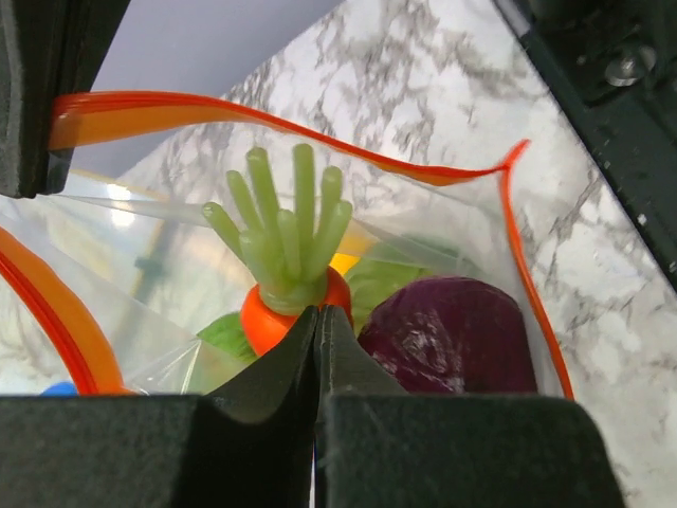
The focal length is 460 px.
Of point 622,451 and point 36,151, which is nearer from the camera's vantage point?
point 36,151

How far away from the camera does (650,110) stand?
30.6 cm

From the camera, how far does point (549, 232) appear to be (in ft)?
1.026

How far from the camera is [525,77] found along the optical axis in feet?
1.238

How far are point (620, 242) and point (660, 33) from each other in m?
0.156

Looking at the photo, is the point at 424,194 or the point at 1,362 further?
the point at 1,362

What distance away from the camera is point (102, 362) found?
0.454 feet

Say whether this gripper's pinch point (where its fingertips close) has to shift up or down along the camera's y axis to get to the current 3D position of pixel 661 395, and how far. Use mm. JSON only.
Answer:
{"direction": "down", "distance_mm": 56}

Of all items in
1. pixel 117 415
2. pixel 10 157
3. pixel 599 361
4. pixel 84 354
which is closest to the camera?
pixel 117 415

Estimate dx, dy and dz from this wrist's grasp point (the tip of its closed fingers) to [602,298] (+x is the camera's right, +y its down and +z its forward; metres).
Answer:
(0.167, 0.007, 0.127)

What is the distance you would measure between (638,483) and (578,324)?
0.089 metres

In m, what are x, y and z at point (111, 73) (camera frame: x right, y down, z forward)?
(-0.336, -0.267, 0.681)

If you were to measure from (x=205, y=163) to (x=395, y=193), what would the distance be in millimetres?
327

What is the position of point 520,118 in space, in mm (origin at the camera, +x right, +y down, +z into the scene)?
(146, -108, 364)

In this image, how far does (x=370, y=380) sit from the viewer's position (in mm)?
86

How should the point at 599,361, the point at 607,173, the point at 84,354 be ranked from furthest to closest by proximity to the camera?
the point at 607,173 → the point at 599,361 → the point at 84,354

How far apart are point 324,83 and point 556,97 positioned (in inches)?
10.98

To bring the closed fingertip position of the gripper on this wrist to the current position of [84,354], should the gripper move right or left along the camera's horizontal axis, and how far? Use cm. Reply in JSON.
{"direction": "left", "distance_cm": 6.8}

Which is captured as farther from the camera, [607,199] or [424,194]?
[424,194]

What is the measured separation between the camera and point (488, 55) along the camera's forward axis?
1.350 ft

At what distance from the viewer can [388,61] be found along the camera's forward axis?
49.0cm

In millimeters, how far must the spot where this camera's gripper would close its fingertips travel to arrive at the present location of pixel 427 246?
229

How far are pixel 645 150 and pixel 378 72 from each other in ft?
0.923

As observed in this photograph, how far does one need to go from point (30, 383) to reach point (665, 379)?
0.595 meters

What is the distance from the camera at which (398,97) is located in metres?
0.458

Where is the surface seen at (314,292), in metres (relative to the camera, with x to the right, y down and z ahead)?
(-0.008, 0.013, 0.150)

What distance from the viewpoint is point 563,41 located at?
361mm
